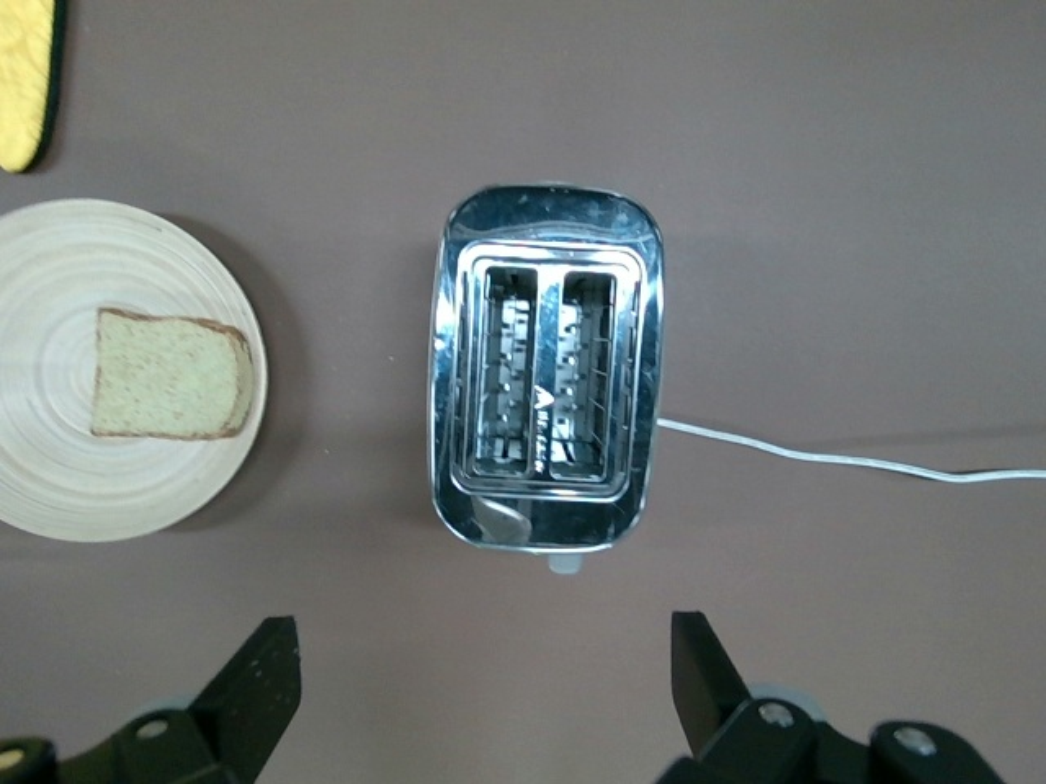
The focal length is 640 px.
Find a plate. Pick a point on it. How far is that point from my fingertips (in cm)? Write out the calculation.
Where the fingertips would meet: at (485, 624), depth ≈ 16.4 cm
Plate: at (77, 257), depth ≈ 56.7 cm
Forward = object depth − fingertip depth = 56.7 − 16.4 = 40.3 cm
Right of the fingertips ≈ -39.6 cm
Down from the fingertips ≈ -18.4 cm
Distance = √(forward² + right² + down²) = √(40.3² + (-39.6)² + (-18.4)²) = 59.4 cm
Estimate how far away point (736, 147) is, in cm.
58.4
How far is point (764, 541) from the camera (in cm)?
61.5
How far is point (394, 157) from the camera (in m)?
0.584
